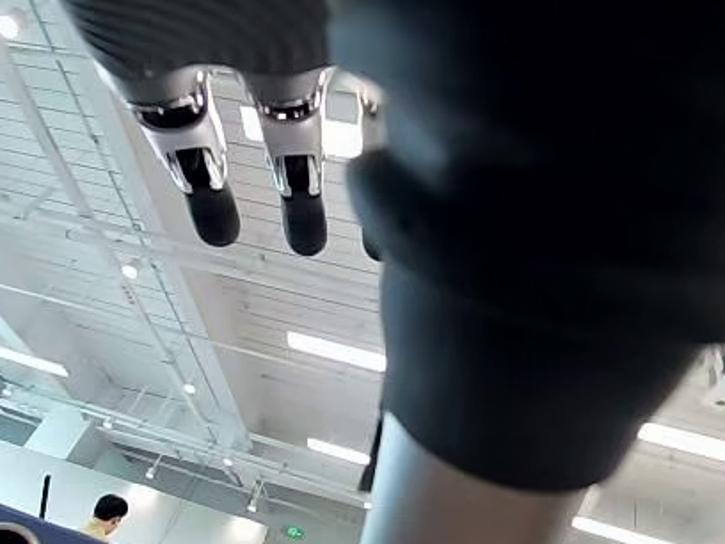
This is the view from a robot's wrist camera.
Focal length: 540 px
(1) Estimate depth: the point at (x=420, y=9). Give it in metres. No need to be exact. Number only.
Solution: 0.04
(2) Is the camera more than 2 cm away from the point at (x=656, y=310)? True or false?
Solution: True
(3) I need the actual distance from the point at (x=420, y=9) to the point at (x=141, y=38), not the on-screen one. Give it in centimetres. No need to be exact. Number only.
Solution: 3
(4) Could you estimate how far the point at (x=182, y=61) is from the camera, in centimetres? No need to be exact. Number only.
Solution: 7
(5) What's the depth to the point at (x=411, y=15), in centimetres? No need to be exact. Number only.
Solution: 4
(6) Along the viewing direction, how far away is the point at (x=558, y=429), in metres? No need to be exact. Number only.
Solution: 0.04
